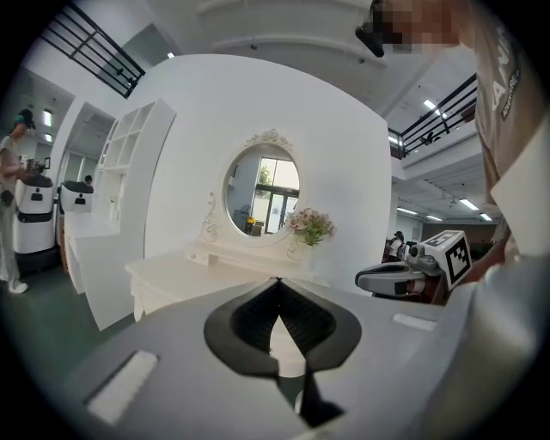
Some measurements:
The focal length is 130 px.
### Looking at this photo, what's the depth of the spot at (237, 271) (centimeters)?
around 65.0 centimeters

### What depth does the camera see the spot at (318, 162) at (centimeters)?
around 74.0 centimeters

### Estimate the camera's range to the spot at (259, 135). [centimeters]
around 69.6 centimeters

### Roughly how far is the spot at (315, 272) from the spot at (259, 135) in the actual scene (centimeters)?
around 90.2 centimeters

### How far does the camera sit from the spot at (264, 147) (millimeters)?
around 738 millimeters

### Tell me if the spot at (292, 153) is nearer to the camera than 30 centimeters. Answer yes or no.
no

